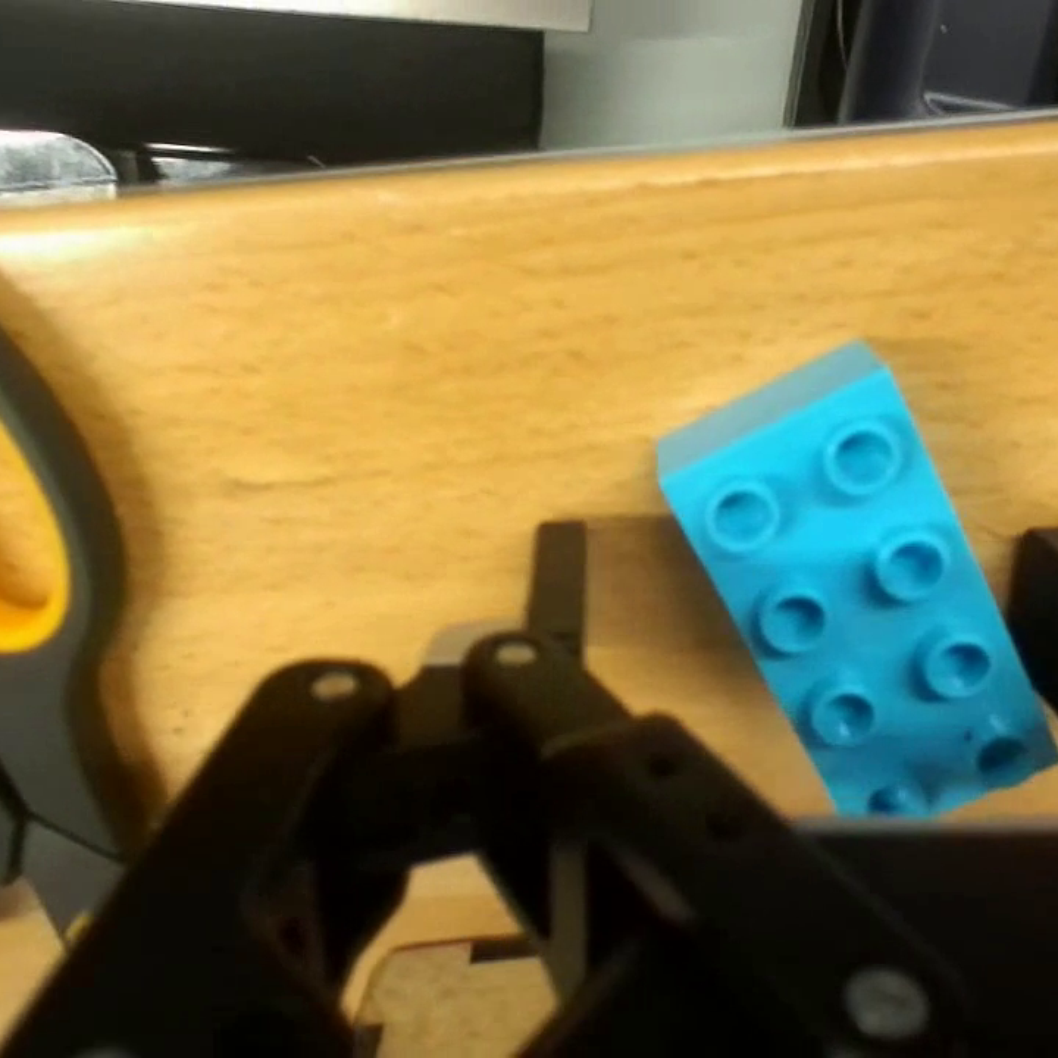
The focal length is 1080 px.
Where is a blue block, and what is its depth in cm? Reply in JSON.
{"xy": [797, 479], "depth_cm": 14.5}
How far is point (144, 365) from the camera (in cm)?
15.6
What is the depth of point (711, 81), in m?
0.283
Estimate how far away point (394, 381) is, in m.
0.157
